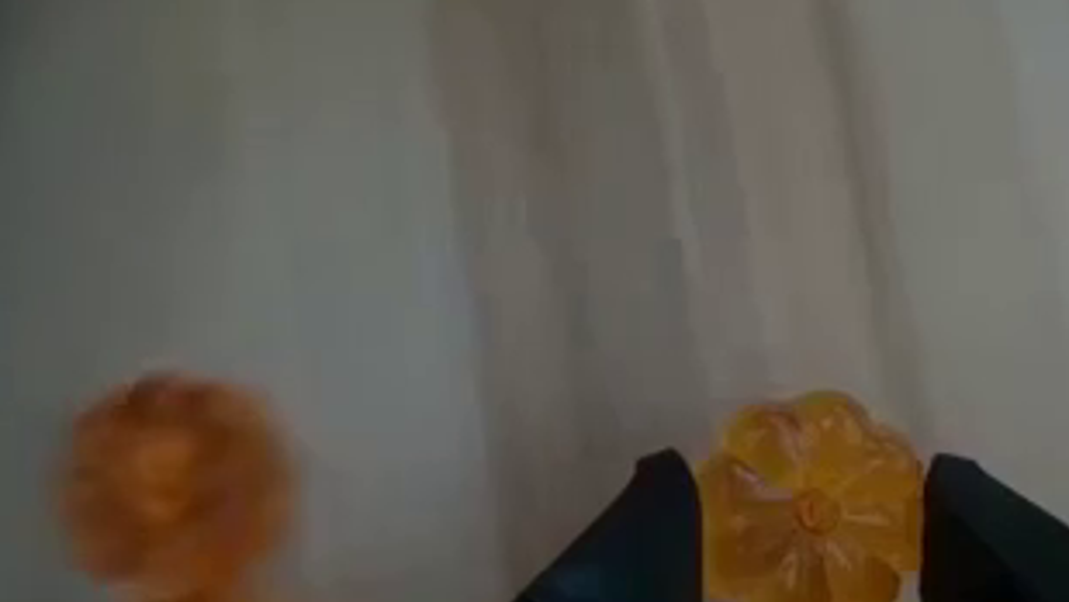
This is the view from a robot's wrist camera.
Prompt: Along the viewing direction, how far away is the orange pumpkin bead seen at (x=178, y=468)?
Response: 4.9 inches

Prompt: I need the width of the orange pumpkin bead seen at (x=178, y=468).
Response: 0.9 inches

